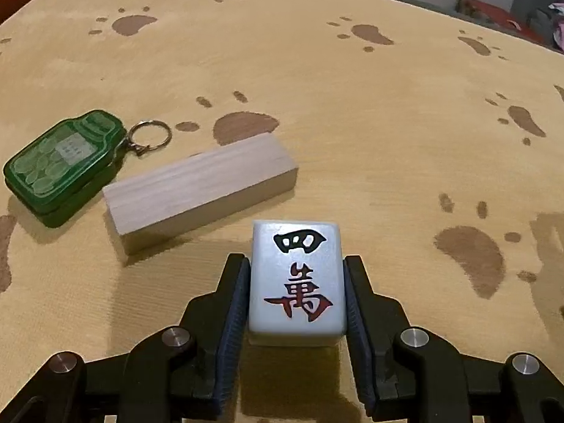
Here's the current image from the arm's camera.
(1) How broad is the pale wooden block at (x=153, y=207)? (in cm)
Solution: about 3.2 cm
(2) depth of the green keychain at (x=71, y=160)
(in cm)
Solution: about 15.6 cm
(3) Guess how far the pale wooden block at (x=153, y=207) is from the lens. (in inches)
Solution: about 6.0 in
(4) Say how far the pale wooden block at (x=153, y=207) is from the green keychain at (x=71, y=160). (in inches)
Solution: about 1.9 in
